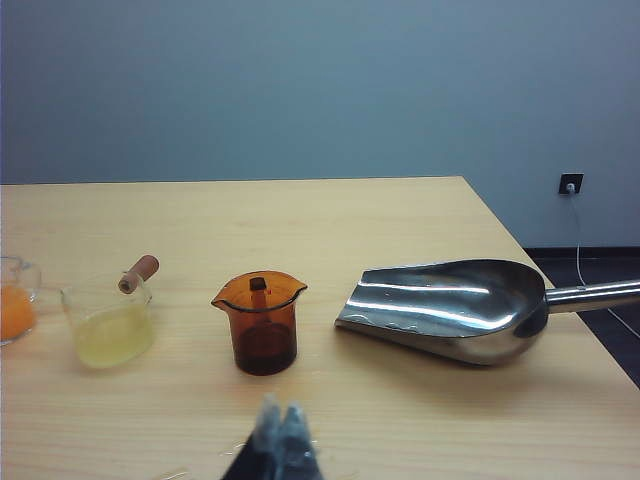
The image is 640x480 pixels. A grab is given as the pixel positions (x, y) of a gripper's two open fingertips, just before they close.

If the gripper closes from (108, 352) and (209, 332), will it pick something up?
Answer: No

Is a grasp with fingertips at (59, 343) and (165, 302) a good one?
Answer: Yes

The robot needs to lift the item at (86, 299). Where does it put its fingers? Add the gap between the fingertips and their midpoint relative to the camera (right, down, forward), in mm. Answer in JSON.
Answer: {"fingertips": [[61, 317], [166, 303]], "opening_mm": 85, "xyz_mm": [-183, 62, 396]}

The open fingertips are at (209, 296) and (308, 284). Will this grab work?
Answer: No

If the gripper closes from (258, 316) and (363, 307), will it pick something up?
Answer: No

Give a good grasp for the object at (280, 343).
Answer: [[203, 328], [319, 313]]

